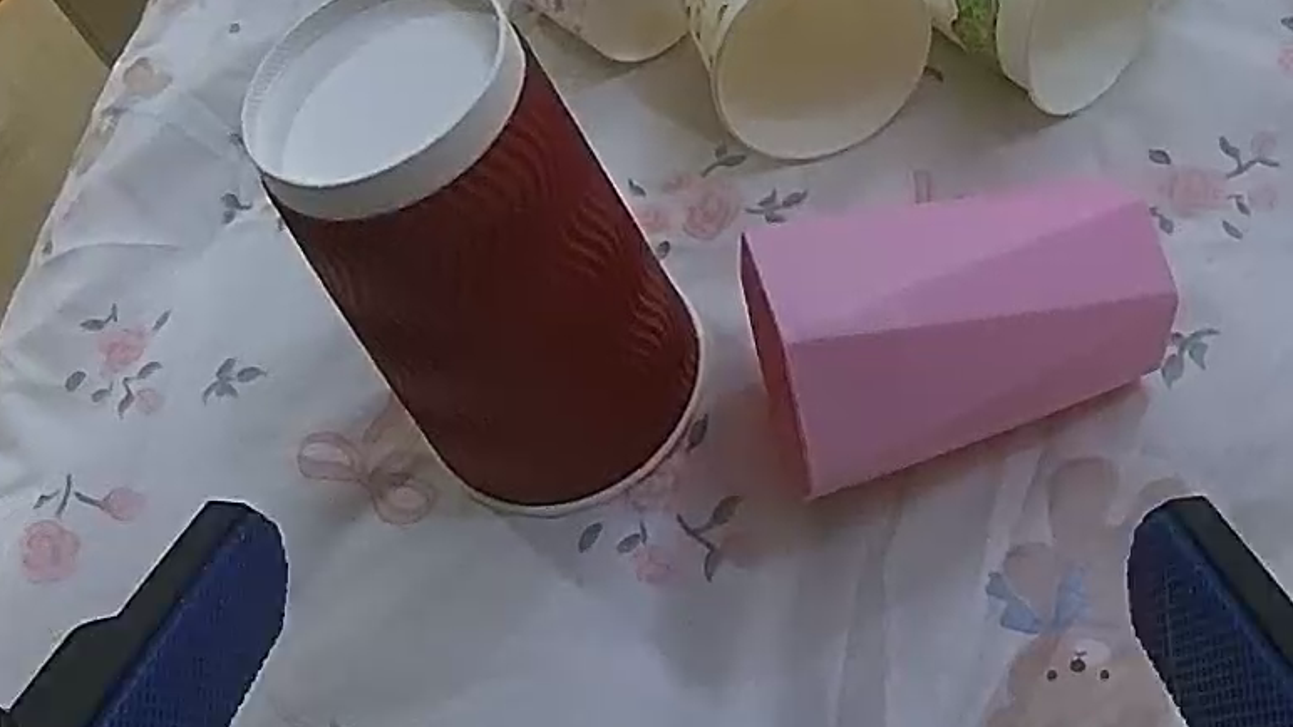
Where should a robot be, left or right of the pink faceted cup near <958, 327>, to pull it away from the side edge of the picture it's nearest?
left

Compared with the dark red ribbed paper cup near <481, 260>, which side edge of the frame is the pink faceted cup near <958, 327> closer to, left or right?
right

